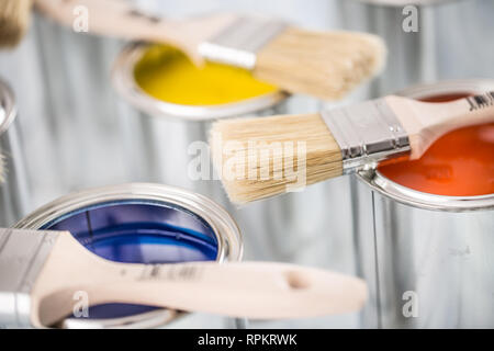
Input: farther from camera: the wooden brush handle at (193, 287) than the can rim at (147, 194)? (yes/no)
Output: no
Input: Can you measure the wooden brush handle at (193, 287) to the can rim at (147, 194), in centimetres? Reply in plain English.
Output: A string stretched from the wooden brush handle at (193, 287) to the can rim at (147, 194) would measure 9.8 cm.
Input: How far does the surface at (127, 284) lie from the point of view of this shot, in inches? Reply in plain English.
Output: Along the camera's viewing axis, the surface at (127, 284) is 20.2 in out.
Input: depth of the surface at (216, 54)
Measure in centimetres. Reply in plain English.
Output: The camera sees the surface at (216, 54) at a depth of 67.5 cm.
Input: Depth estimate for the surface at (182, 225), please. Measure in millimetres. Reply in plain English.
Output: The surface at (182, 225) is at a depth of 587 mm.
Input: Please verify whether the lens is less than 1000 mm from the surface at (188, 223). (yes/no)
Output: yes
